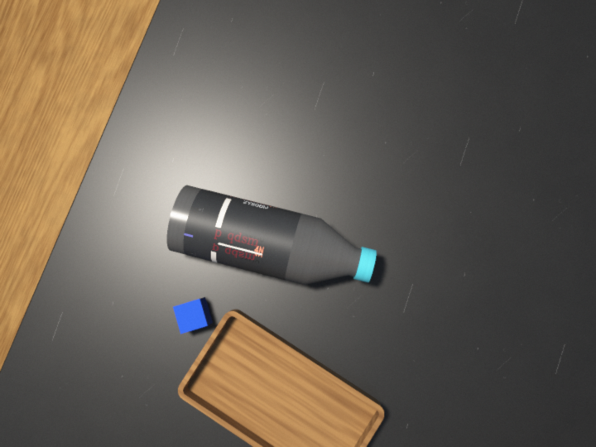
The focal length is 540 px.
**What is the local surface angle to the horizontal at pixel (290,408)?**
0°.

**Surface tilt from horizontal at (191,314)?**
0°.

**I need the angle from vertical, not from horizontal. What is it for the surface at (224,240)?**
71°.

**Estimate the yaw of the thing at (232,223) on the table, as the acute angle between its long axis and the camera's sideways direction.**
14°.

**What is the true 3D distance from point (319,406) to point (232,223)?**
8 in.

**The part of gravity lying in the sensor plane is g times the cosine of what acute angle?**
85°.

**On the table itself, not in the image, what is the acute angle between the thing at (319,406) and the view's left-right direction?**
33°.

